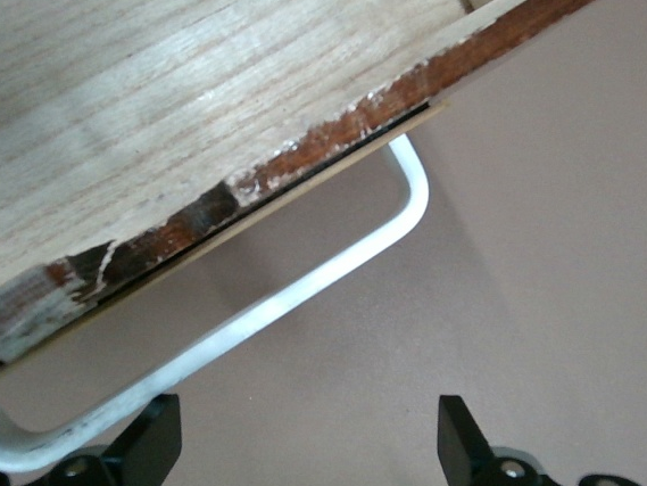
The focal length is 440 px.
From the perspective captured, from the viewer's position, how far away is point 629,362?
0.330m

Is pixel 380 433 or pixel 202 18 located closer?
pixel 202 18

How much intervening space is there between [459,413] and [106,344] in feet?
0.754

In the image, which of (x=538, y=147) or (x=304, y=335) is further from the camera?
(x=538, y=147)

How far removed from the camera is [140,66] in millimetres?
171

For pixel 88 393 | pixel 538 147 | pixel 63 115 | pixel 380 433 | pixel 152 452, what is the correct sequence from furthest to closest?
pixel 538 147 → pixel 380 433 → pixel 88 393 → pixel 63 115 → pixel 152 452

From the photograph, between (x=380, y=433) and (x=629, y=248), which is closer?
(x=380, y=433)

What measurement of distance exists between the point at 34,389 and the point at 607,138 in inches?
17.16

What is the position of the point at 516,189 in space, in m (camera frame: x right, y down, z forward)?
(0.143, -0.039, 0.320)

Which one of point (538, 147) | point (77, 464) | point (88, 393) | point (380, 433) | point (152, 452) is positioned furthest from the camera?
point (538, 147)

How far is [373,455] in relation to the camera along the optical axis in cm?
29.9

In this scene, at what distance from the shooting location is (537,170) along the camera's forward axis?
0.323 meters

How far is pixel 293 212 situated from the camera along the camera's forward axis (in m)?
0.296

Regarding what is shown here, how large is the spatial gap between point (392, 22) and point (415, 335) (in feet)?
0.661

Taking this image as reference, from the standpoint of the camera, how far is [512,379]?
1.035 feet

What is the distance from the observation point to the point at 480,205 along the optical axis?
31.6 centimetres

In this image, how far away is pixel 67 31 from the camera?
168 mm

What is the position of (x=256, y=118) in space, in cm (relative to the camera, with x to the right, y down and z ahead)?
(-2.6, -4.9, 17.7)

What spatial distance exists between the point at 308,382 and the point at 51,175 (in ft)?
0.647

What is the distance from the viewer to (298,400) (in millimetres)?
293

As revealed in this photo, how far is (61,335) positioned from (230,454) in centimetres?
20.9

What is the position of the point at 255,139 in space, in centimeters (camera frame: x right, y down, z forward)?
(-2.7, -4.1, 17.7)

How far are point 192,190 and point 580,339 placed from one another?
1.047 ft
